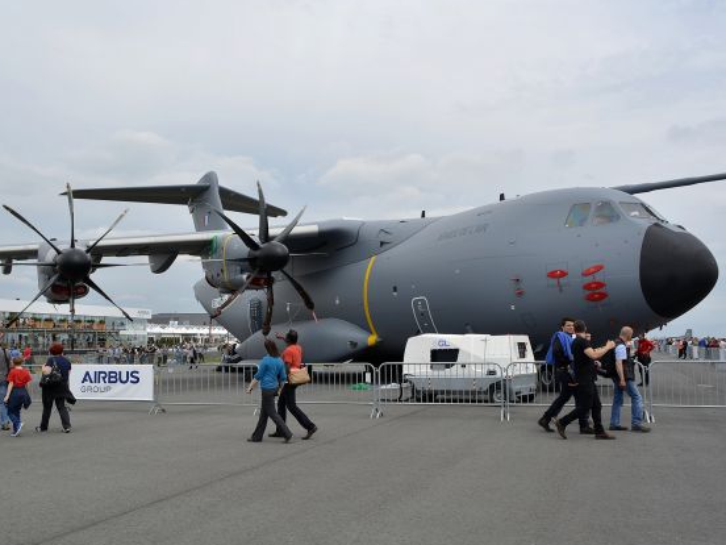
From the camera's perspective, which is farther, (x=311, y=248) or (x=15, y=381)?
(x=311, y=248)

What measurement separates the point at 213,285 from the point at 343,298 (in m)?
4.14

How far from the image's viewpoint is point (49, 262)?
68.5ft

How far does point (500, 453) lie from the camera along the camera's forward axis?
8973 mm

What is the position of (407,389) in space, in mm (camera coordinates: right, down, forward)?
(1002, 2651, 16498)

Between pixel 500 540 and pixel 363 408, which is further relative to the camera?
pixel 363 408

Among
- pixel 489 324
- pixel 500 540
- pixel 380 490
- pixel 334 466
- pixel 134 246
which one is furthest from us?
pixel 134 246

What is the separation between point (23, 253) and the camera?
24295mm

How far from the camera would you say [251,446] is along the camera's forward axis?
9.81 metres

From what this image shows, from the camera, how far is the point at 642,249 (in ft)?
48.0

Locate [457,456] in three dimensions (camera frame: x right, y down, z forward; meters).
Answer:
(1.14, 2.23, 8.81)

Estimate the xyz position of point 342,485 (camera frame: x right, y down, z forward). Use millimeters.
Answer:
(-204, 2119, 7221)

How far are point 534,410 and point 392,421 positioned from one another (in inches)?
125

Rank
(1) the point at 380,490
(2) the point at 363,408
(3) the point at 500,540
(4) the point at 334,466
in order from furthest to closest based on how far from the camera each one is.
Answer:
(2) the point at 363,408 → (4) the point at 334,466 → (1) the point at 380,490 → (3) the point at 500,540

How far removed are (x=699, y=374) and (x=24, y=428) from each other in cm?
1727

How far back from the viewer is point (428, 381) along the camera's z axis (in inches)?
594

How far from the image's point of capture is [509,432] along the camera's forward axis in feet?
35.6

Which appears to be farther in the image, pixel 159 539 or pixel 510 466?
pixel 510 466

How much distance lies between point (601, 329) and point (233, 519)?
11.4 meters

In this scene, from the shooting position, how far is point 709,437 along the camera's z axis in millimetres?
10270

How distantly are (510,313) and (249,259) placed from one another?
22.9 ft

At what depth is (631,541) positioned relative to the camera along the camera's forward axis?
17.0 feet

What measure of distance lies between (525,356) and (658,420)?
388 cm
